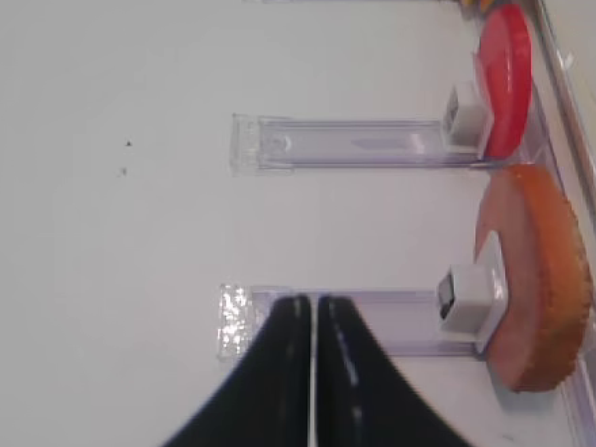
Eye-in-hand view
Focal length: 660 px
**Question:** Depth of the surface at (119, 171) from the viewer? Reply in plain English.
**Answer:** I'd estimate 361 mm.

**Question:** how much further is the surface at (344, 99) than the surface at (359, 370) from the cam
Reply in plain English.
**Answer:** By about 295 mm.

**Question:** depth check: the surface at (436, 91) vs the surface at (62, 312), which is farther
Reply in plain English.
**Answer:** The surface at (436, 91).

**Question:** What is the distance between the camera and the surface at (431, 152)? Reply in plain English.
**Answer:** Maybe 359 mm.

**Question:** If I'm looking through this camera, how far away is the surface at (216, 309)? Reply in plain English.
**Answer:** About 319 mm.

